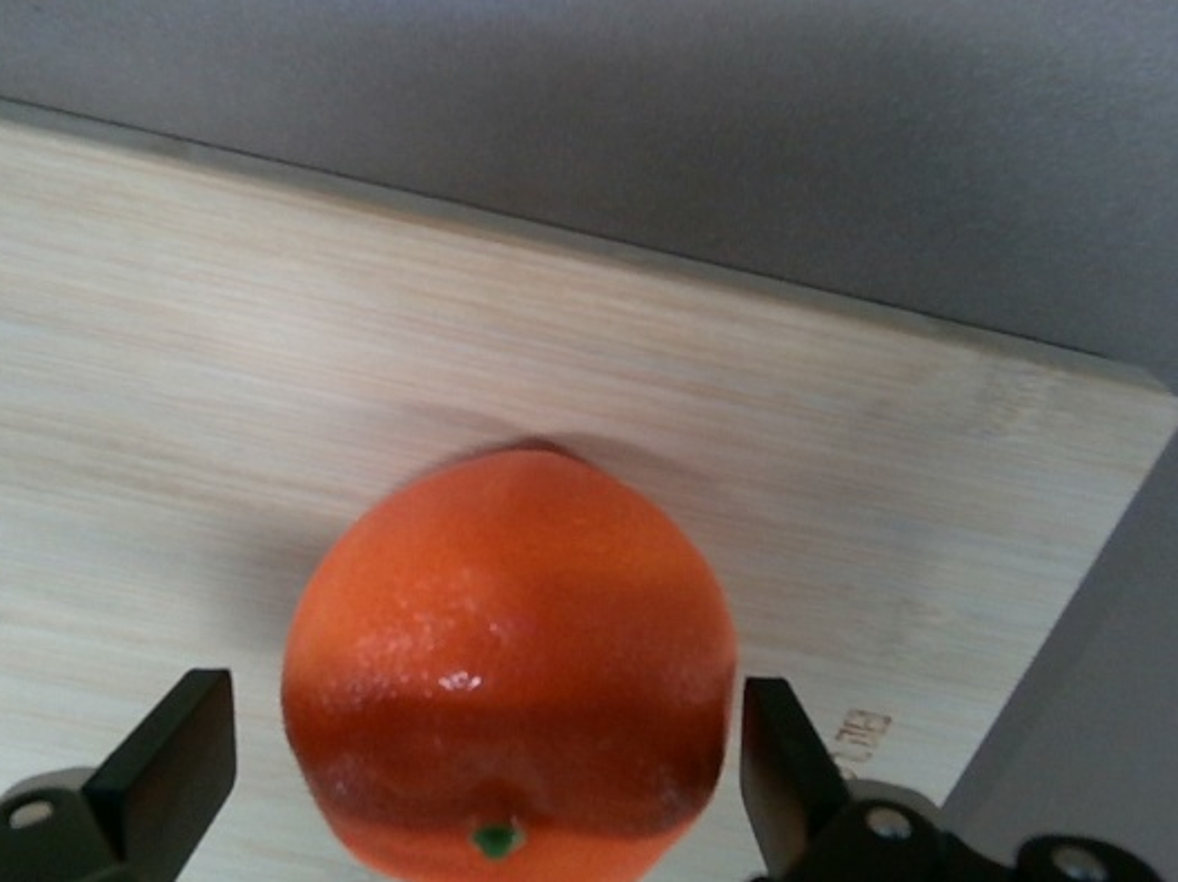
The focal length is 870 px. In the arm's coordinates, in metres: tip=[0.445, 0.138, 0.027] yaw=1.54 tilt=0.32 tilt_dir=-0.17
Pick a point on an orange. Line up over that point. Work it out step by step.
Orange: at (511, 680)
Where the gripper would land: (489, 723)
Error right in the picture ≈ 0.008 m
Error up in the picture ≈ 0.037 m
Picture right, in the arm's axes = (cos(yaw), sin(yaw)) = (cos(1.54), sin(1.54)) = (0.031, 1.000)
Picture up, in the arm's axes = (-sin(yaw), cos(yaw)) = (-1.000, 0.031)
Move = error right * picture right + error up * picture up = 0.008 * (0.031, 1.000) + 0.037 * (-1.000, 0.031) = (-0.037, 0.009) m
Target = tip + move = (0.445, 0.138) + (-0.037, 0.009) = (0.408, 0.147) m
Length of the move = sqrt((-0.037)^2 + 0.009^2) = 0.038 m
Lined up before the move (within 0.02 m)? 0.038 >= 0.02, so no
